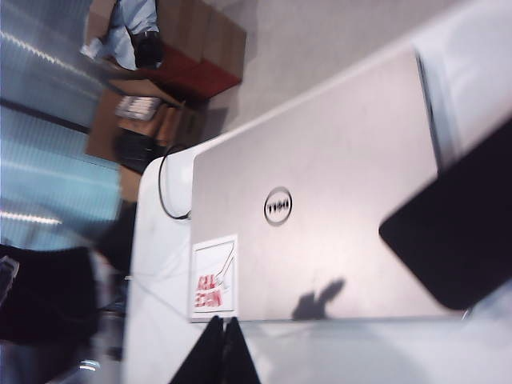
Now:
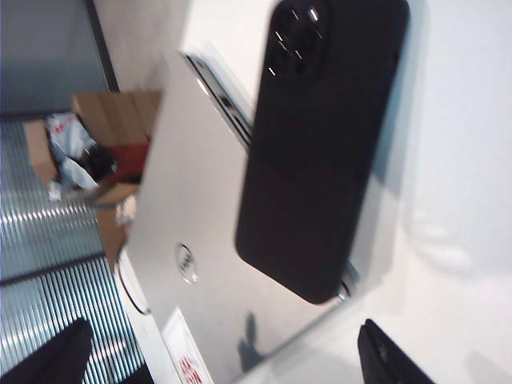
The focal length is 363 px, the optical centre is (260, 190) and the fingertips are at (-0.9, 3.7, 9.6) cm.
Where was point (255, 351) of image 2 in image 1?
[323, 310]
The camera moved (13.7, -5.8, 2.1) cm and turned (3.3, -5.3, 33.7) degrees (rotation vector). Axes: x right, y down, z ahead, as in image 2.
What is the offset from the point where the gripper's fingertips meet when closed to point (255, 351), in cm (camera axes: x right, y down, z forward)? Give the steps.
In image 1: (323, 310)
Lens distortion: small
Without the rotation = (323, 310) rotated by (-3.3, 5.3, -33.7) degrees = (423, 268)
Shift in x = 423 − 255 = 168 px
Pixels from centre = 423 − 260 = 163 px
Depth = (focal length × move right − pixels from centre × move ahead) / shift = (363 × 13.7 − 163 × 2.1) / 168 = (4973.1 − 342.3) / 168 = 4630.8 / 168 = 27.6 cm
Right of the camera = (x − centre x) × depth / focal length = (255 − 260) × 27.6 / 363 = -0.4 cm
Down from the camera = (y − centre y) × depth / focal length = (351 − 190) × 27.6 / 363 = 12.2 cm
Offset = (right, down, depth) − fingertips = (-0.4, 12.2, 27.6) − (-0.9, 3.7, 9.6) = (0.5, 8.5, 18.0) cm
If I closed now, would that point be between the fingertips? no
